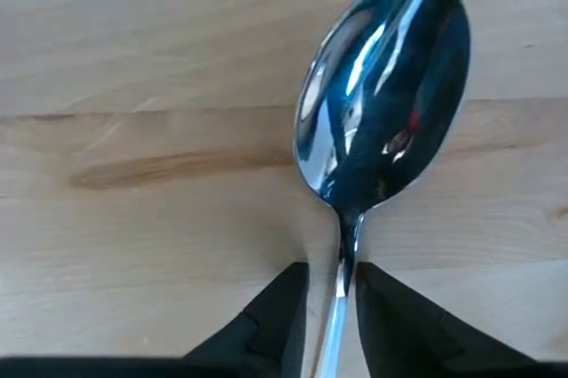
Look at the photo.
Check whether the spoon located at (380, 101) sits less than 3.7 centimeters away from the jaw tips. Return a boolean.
False
